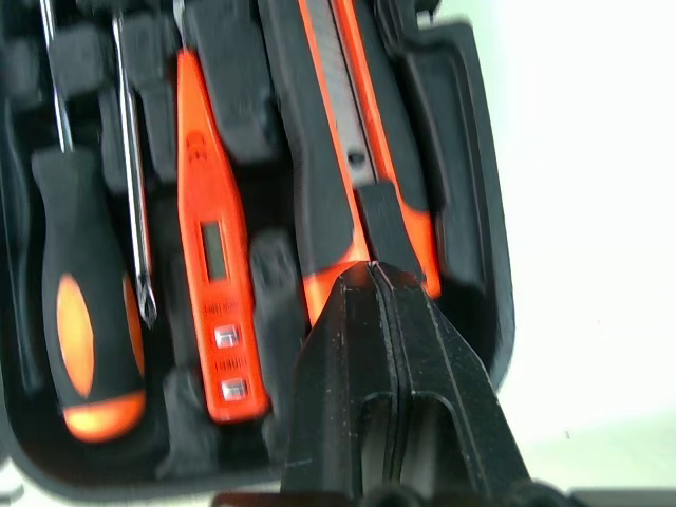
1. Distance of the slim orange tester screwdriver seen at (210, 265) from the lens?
The depth of the slim orange tester screwdriver seen at (210, 265) is 109 millimetres.
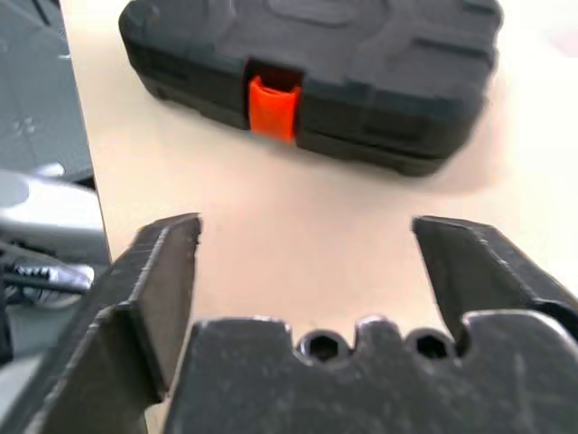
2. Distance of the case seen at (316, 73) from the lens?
The depth of the case seen at (316, 73) is 192 millimetres.
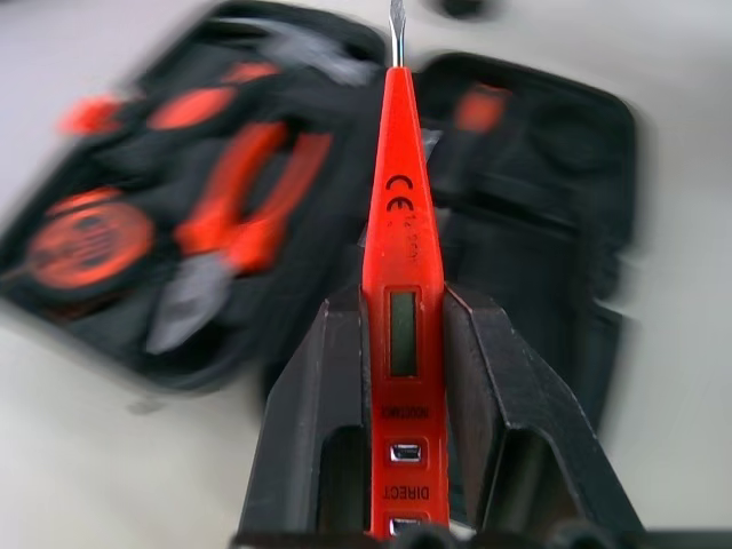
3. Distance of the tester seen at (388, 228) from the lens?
The depth of the tester seen at (388, 228) is 93 millimetres.
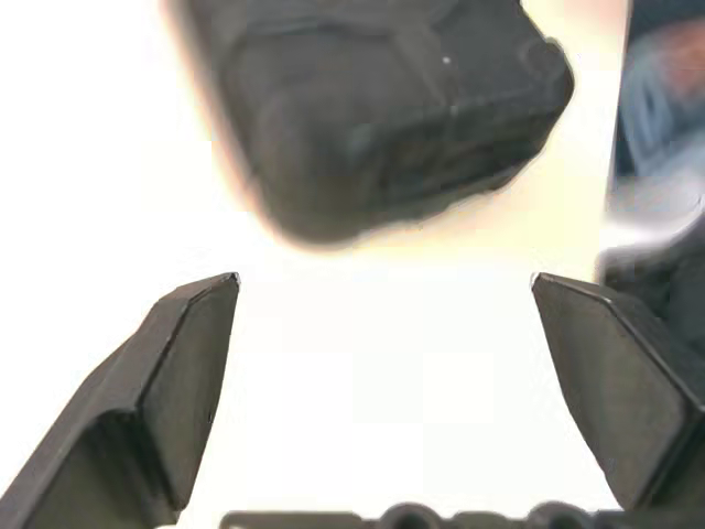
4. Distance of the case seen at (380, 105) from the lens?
The depth of the case seen at (380, 105) is 148 millimetres.
